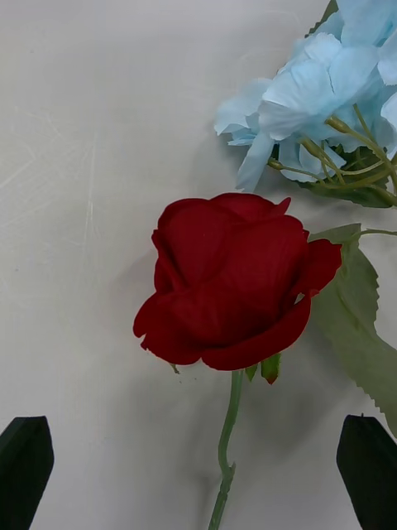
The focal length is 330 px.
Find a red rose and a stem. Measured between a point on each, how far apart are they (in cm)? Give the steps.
Red rose: pixel (229, 280), depth ≈ 11.9 cm
Stem: pixel (227, 474), depth ≈ 18.6 cm
Offset across the image ≈ 11.6 cm
Depth offset = 18.6 - 11.9 = 6.7 cm
Distance = √(offset across the image² + depth offset²) = √(11.6² + 6.7²) = 13.4 cm
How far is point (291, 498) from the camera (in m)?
0.195
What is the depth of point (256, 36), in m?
0.183
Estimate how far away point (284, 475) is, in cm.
19.4
